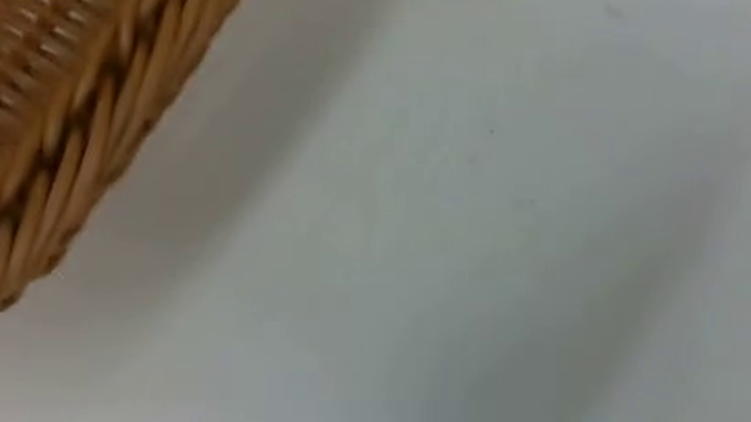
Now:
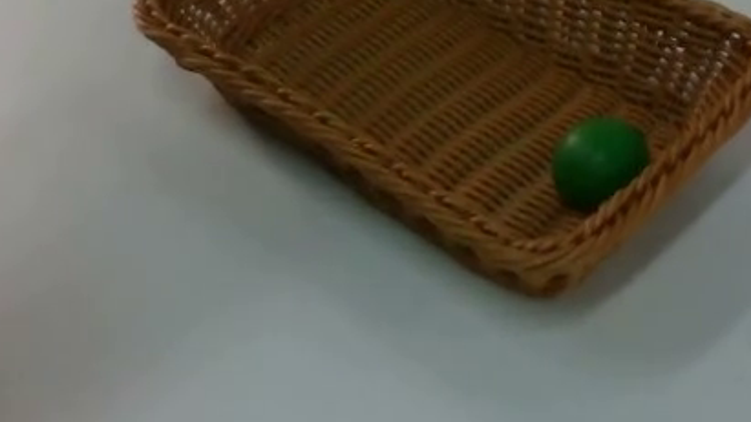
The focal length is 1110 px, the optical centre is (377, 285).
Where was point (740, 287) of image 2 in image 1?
[641, 322]
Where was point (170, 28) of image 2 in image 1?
out of view
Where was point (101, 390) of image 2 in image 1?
out of view
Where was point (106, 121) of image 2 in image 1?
out of view
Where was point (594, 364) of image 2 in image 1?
out of view
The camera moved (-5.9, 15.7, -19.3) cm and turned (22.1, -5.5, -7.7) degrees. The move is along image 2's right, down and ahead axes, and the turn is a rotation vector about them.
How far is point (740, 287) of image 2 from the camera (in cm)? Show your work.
Match in image 1: (641, 322)
Lens distortion: small
With the camera's turn undone = (641, 322) rotated by (-22.1, 5.5, 7.7) degrees = (751, 837)
Disparity in y = 837 - 287 = 550 px
Pixels from centre = 837 - 285 = 552 px
Depth = (focal length × move down - pixels from centre × move ahead) / disparity = (1110 × 15.7 - 552 × (-19.3)) / 550 = (17427 - (-10653.6)) / 550 = 28080.6 / 550 = 51.1 cm
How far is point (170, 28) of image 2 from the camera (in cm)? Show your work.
Match in image 1: out of view, so can't triangulate
Estimated depth ≈ 56.1 cm
